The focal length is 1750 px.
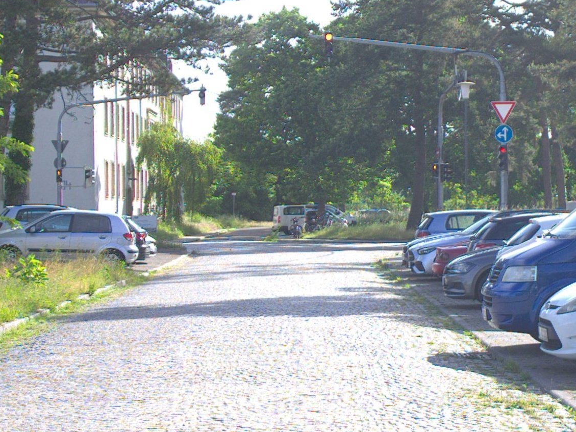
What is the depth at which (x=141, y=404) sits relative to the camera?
13.5 metres

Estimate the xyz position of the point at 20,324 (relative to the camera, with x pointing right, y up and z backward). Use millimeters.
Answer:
(-3502, -1413, -22855)

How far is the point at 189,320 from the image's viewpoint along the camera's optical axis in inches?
931

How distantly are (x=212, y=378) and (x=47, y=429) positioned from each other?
3.69 metres

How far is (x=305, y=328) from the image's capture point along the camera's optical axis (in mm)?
21675

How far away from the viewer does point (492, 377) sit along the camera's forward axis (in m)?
16.6

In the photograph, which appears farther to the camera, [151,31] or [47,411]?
[151,31]

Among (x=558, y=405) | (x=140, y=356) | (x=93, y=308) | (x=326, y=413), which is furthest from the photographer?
(x=93, y=308)

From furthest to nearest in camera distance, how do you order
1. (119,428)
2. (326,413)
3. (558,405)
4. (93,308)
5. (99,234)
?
(99,234)
(93,308)
(558,405)
(326,413)
(119,428)

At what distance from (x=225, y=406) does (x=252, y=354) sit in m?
4.78

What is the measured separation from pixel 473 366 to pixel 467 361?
489 mm

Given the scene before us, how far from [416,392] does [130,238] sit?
27.5 meters

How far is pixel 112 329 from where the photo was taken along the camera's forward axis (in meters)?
22.1

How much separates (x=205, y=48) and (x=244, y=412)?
1845 inches

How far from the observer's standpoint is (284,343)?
64.2ft

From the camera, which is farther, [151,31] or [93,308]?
[151,31]

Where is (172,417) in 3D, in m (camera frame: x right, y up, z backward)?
(-0.83, -1.45, -12.67)

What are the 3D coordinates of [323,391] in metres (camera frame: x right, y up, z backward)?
(0.30, -1.49, -14.90)

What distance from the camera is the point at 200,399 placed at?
13875 mm

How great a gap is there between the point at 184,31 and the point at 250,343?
39739 mm

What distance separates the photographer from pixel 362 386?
1533 centimetres

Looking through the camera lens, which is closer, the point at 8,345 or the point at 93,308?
the point at 8,345

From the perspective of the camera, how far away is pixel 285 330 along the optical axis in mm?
21372
